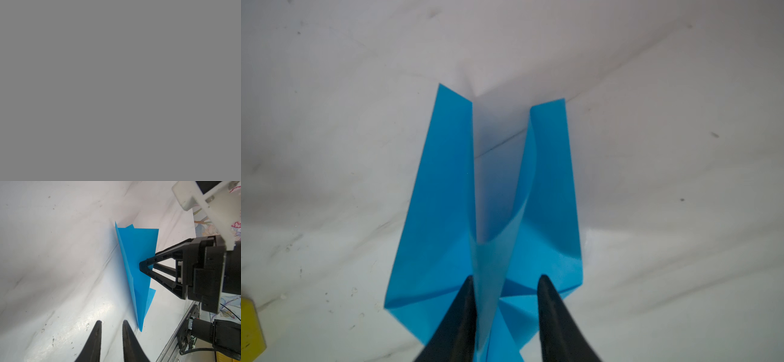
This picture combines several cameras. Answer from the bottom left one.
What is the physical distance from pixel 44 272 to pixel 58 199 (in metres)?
0.095

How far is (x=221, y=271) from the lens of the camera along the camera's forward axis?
0.326 feet

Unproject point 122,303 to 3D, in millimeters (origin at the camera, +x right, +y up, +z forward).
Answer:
(2, -59, 202)

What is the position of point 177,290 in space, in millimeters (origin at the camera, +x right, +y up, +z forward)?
(76, -24, 144)

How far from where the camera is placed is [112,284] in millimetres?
188

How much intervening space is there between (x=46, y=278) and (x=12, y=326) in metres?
0.056

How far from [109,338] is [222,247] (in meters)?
0.192

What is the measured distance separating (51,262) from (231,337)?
471 mm

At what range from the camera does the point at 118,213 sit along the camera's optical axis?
0.656ft

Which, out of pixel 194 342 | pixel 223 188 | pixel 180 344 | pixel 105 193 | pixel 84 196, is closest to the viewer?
pixel 223 188

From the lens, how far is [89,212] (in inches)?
6.26

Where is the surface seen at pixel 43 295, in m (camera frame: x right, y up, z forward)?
(-0.096, -0.028, 0.118)

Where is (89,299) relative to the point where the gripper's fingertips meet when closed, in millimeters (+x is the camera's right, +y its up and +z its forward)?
(-40, 9, 63)

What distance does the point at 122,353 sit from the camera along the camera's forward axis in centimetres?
20.1

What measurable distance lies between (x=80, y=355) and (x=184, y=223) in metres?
0.523

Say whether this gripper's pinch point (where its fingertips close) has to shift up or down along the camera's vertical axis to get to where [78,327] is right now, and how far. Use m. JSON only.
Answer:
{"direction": "down", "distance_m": 0.029}

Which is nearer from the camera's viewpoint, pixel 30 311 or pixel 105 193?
pixel 30 311

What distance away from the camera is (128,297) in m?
0.214

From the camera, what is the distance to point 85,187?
154 millimetres

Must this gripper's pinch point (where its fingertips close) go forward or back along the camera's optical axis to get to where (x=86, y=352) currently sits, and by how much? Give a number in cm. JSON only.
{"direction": "back", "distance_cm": 3.5}

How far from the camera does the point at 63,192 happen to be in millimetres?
133

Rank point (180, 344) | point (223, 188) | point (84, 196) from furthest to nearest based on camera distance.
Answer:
point (180, 344)
point (84, 196)
point (223, 188)

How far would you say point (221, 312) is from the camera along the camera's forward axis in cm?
62.0

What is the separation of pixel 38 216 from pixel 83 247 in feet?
0.208

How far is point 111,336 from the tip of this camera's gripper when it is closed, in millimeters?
110

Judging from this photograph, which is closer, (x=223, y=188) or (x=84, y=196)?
(x=223, y=188)

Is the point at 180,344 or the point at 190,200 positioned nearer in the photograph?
the point at 190,200
